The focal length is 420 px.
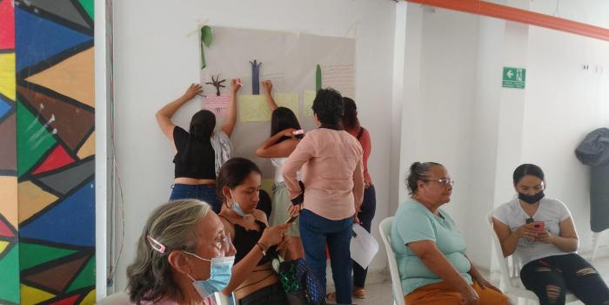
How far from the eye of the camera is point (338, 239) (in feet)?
8.60

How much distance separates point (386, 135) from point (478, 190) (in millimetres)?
1058

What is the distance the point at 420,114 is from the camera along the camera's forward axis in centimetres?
360

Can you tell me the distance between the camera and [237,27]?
2951 millimetres

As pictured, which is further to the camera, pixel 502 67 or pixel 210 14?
pixel 502 67

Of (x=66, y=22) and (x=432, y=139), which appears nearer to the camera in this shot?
(x=66, y=22)

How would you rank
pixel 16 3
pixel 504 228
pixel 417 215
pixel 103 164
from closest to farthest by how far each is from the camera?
1. pixel 16 3
2. pixel 103 164
3. pixel 417 215
4. pixel 504 228

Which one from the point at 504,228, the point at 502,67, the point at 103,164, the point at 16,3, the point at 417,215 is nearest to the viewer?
the point at 16,3

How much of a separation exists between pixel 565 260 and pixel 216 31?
2.54 m

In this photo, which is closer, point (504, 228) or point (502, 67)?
point (504, 228)

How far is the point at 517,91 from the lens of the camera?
144 inches

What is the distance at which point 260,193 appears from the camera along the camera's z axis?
9.71 ft

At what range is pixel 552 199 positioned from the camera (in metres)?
2.52

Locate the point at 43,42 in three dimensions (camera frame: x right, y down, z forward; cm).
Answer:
(-82, -35, 134)

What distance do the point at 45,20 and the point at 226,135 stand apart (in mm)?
1611

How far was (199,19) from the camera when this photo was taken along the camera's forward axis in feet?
9.26

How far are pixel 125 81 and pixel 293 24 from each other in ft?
4.10

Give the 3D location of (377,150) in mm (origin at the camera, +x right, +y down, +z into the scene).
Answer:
(607, -18, 3551)

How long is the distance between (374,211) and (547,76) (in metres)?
2.34

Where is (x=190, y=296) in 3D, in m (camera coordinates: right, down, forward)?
(-0.33, 0.42, 1.24)

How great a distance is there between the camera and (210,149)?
273cm

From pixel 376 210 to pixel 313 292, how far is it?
2.03 metres

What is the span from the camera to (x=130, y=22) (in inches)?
104
